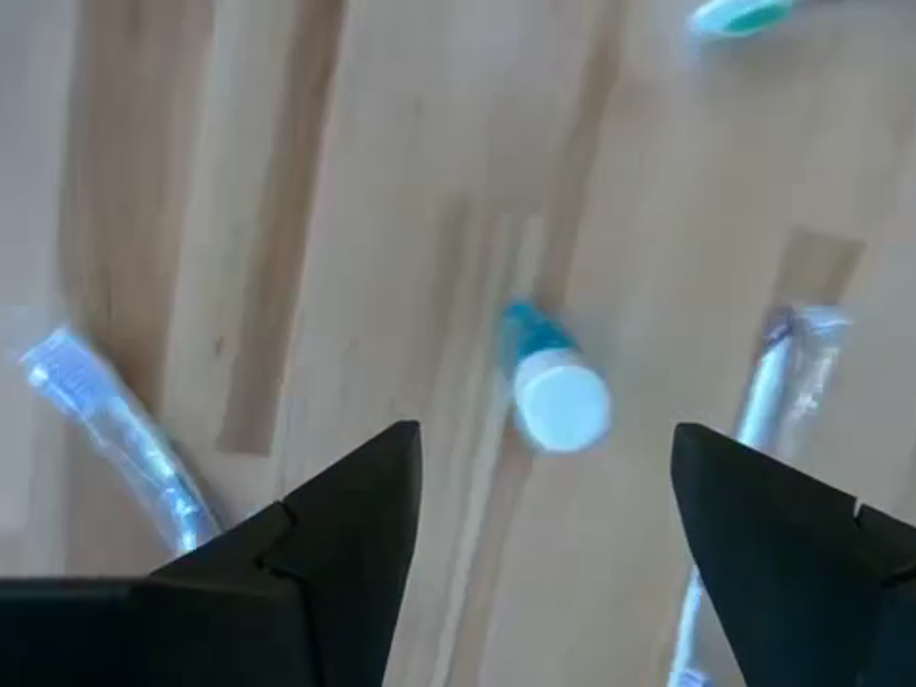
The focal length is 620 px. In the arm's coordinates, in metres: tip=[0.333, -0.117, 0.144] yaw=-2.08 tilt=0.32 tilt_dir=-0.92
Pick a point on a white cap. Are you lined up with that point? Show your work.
White cap: pixel (560, 390)
Going straight down, the gripper lands at: (473, 377)
Gap right in the picture: about 0.013 m
Gap up in the picture: about 0.006 m (as if seen from straight overhead; perspective puts the point's pixel below the landing spot)
Picture right, in the arm's axes = (cos(yaw), sin(yaw)) = (cos(-2.08), sin(-2.08)) = (-0.487, -0.873)
Picture up, in the arm's axes = (-sin(yaw), cos(yaw)) = (0.873, -0.487)
Move = gap right * picture right + gap up * picture up = 0.013 * (-0.487, -0.873) + 0.006 * (0.873, -0.487) = (-0.001, -0.014) m
New position = tip + move = (0.333, -0.117) + (-0.001, -0.014) = (0.332, -0.131) m
Distance to move = sqrt((-0.001)^2 + (-0.014)^2) = 0.014 m
Lined up (within 0.02 m)? 0.014 < 0.02, so yes
